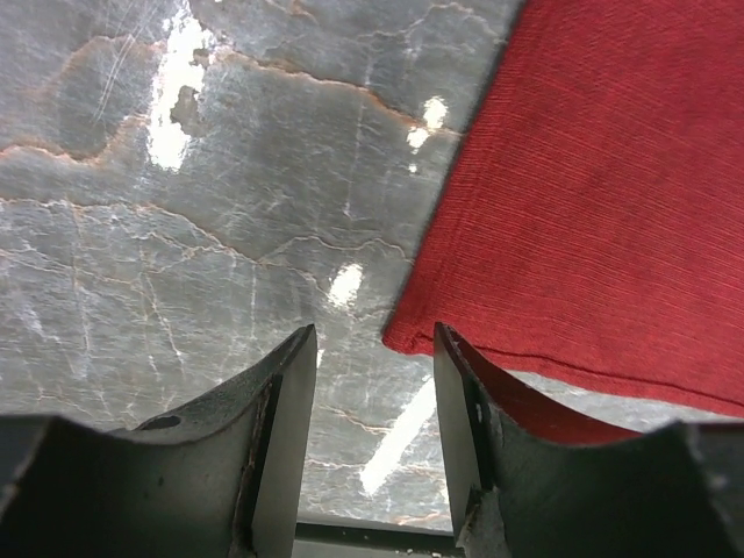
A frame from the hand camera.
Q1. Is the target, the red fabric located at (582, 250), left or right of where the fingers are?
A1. To bring the tool in line with the red fabric located at (582, 250), nudge it right.

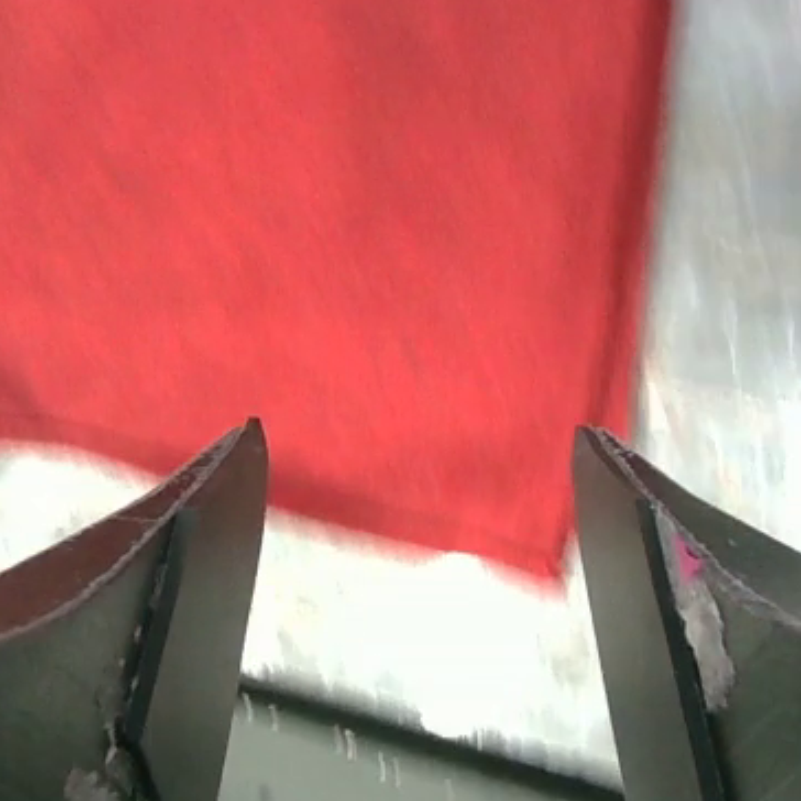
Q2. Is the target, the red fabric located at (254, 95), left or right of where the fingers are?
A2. To bring the tool in line with the red fabric located at (254, 95), nudge it left.

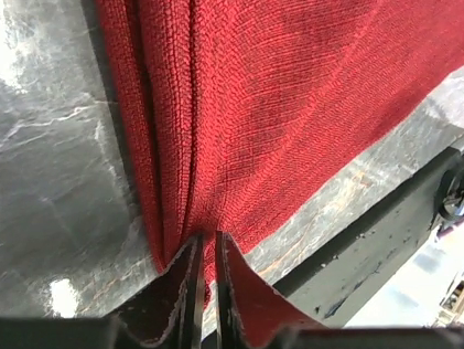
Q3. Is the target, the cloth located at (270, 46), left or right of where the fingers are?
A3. To bring the tool in line with the cloth located at (270, 46), nudge it right.

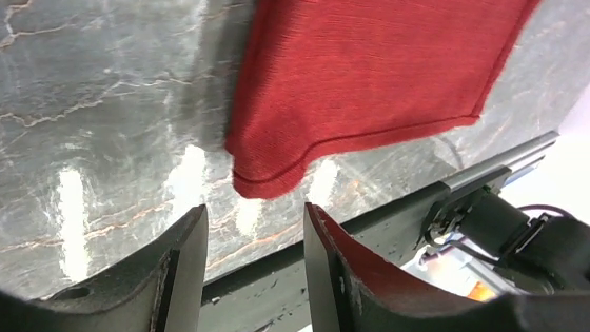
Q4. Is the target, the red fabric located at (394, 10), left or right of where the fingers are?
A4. To bring the tool in line with the red fabric located at (394, 10), nudge it right.

